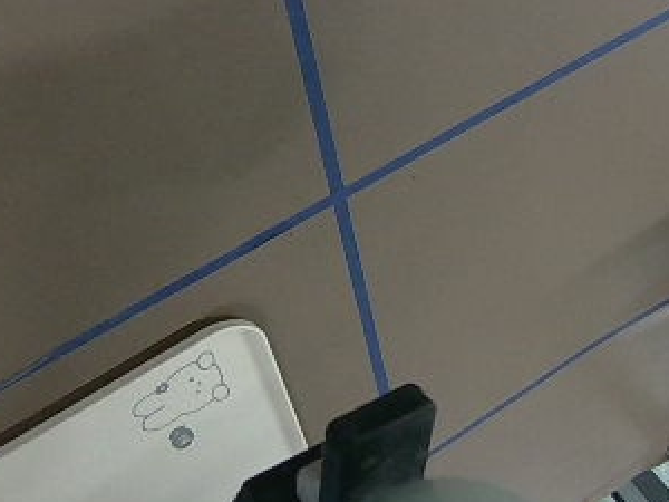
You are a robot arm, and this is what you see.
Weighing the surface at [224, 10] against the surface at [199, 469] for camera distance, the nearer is the surface at [224, 10].
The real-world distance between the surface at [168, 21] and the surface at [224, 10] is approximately 3.1 centimetres.
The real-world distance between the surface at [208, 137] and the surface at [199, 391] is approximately 21.7 centimetres.
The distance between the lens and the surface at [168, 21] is 51.5 centimetres.
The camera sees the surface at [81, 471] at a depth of 71.4 centimetres.
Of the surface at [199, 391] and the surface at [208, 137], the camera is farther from the surface at [199, 391].
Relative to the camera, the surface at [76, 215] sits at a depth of 56.8 centimetres.
